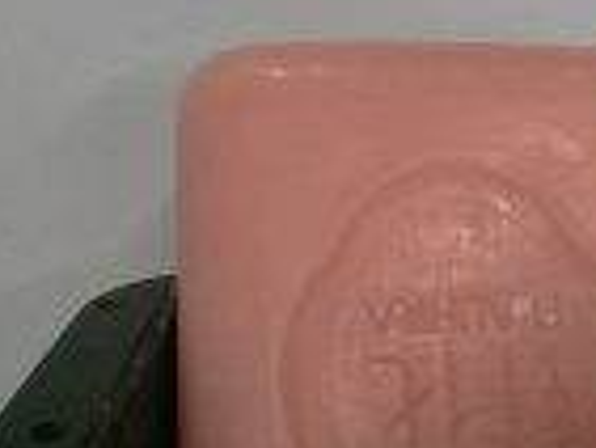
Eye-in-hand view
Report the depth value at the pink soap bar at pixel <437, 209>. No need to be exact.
3 in
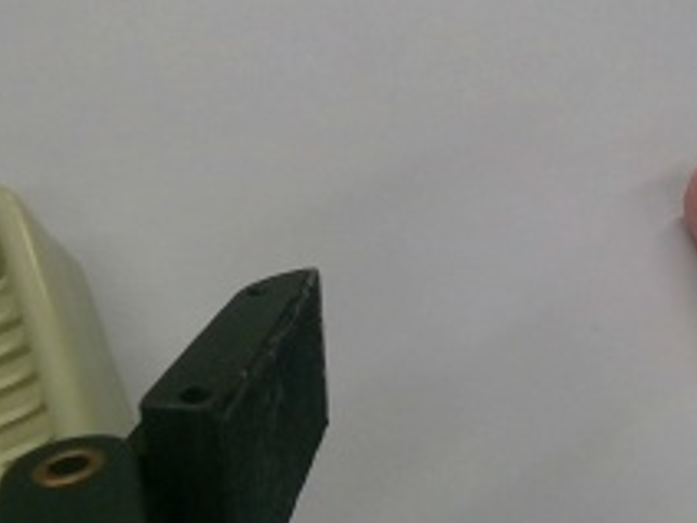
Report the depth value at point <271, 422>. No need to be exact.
3 in
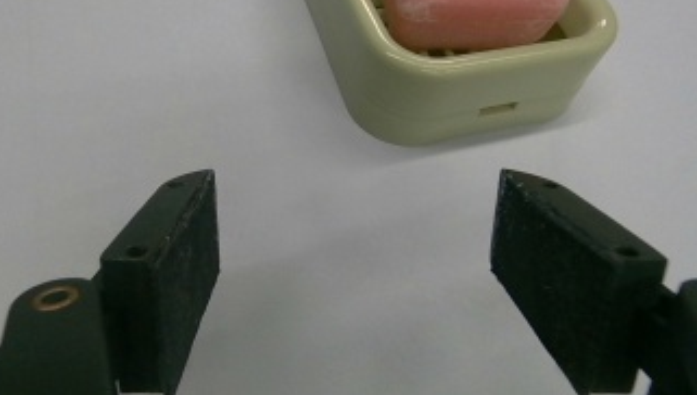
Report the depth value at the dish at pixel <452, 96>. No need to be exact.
6 in
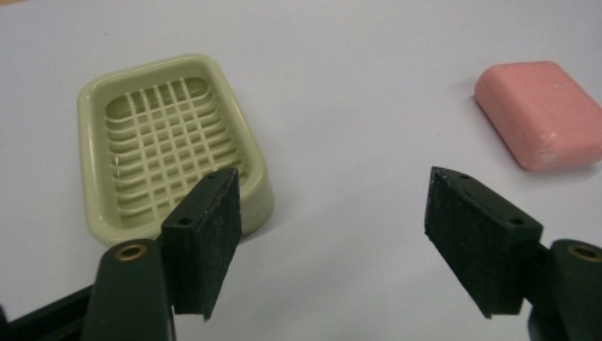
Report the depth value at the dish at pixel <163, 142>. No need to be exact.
7 in
